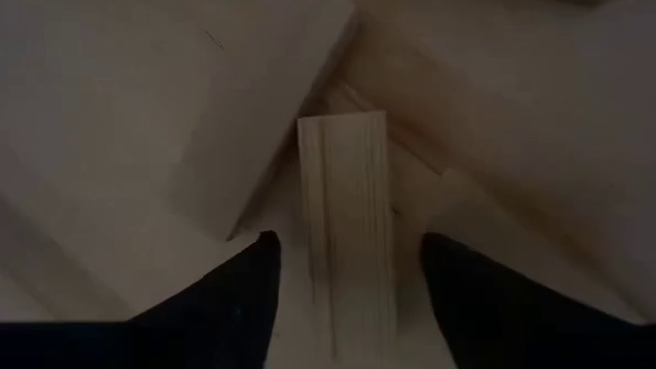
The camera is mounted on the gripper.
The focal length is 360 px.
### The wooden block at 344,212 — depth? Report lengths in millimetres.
99 millimetres.

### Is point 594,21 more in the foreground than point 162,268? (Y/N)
Y.

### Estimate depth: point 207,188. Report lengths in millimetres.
111 millimetres.

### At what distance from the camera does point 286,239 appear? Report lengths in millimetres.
109 millimetres.

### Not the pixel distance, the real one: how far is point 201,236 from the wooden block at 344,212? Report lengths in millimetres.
48 millimetres.

